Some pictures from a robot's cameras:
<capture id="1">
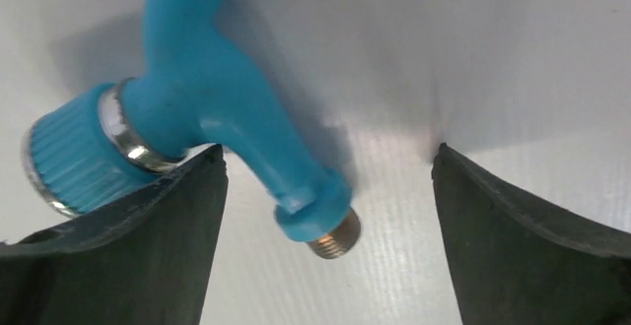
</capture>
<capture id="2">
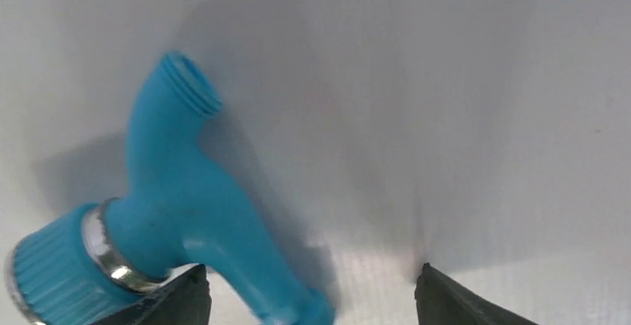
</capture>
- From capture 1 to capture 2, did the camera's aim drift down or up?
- Up
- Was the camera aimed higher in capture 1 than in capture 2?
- No
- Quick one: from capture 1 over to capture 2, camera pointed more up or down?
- Up
